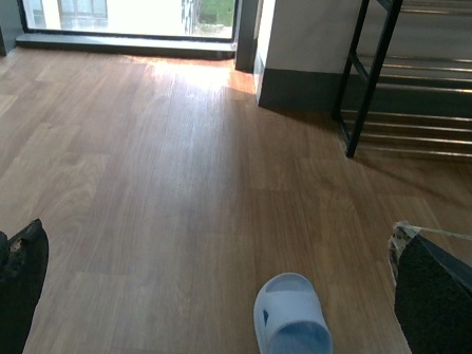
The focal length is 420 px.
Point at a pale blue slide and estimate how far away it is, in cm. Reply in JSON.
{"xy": [290, 329], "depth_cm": 56.0}
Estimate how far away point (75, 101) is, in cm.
118.8
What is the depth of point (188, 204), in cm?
83.7
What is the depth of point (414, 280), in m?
0.09
